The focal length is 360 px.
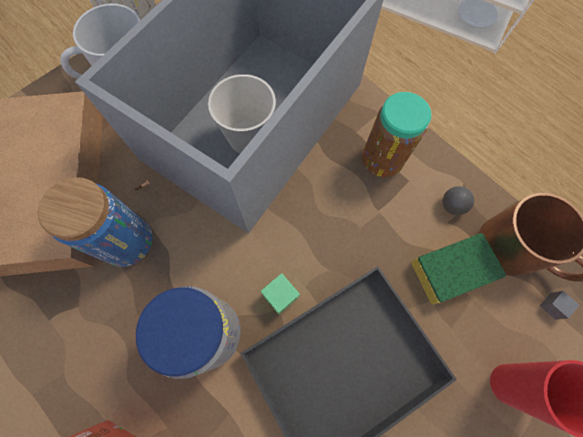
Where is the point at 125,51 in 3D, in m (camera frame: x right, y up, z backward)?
(-0.181, 0.182, -0.391)

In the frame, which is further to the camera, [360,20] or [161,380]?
[161,380]

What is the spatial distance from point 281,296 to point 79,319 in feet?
0.86

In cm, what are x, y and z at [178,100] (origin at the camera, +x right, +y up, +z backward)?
(-16.2, 16.9, -51.6)

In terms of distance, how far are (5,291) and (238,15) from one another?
49.4cm

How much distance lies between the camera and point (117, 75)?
15.77 inches

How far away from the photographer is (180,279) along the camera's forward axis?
18.75 inches

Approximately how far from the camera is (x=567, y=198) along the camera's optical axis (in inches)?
54.91

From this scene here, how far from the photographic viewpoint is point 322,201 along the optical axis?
513mm

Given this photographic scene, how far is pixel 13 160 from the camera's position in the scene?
470mm

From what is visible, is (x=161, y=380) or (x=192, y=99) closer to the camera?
(x=161, y=380)

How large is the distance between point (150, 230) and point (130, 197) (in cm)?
6.6

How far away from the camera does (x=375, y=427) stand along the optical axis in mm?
416

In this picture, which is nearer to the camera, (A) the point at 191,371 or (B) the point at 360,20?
(A) the point at 191,371

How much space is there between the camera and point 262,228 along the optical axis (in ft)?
1.64

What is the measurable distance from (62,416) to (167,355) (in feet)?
0.69

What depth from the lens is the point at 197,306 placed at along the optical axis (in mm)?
345
